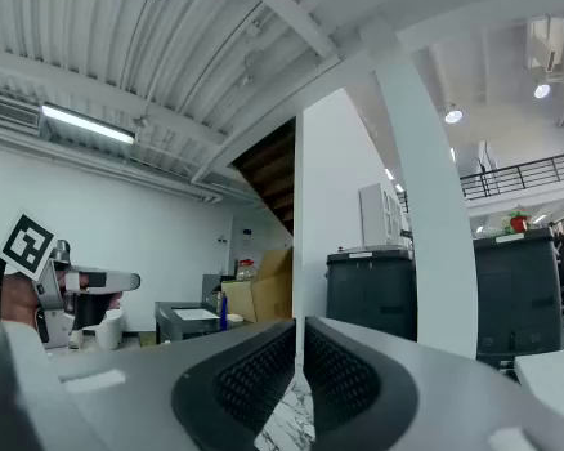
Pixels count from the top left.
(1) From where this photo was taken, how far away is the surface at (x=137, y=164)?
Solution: 2.795 meters
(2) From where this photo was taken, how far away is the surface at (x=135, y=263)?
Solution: 2.719 meters
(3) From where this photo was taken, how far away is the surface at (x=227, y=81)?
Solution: 1.613 meters
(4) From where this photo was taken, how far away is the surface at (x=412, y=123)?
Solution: 0.698 meters
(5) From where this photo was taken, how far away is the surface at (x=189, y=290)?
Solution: 3.249 meters
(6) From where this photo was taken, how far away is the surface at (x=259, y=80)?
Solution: 1.599 meters
